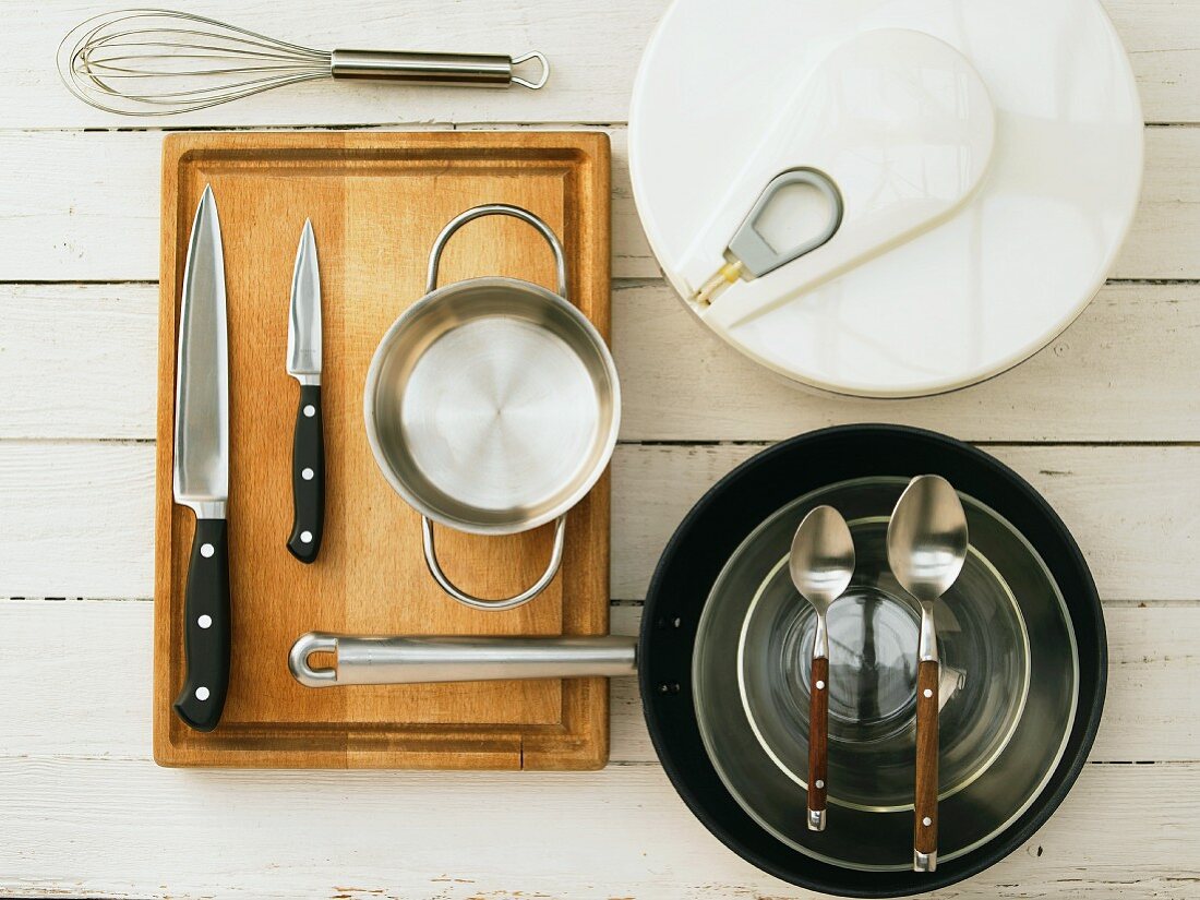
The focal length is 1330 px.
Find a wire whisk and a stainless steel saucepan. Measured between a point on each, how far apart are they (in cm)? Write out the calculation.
Wire whisk: at (237, 63), depth ≈ 81.9 cm
Stainless steel saucepan: at (492, 406), depth ≈ 78.2 cm
Offset across the image ≈ 26.5 cm
Depth offset = 81.9 − 78.2 = 3.7 cm
Total distance = √(offset across the image² + depth offset²) = √(26.5² + 3.7²) = 26.8 cm
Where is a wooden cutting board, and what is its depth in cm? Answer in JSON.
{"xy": [364, 512], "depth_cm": 78.8}
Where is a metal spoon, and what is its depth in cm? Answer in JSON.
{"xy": [927, 579], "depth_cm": 75.1}
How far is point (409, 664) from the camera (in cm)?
74.1
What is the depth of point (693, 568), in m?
0.771
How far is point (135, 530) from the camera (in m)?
0.815
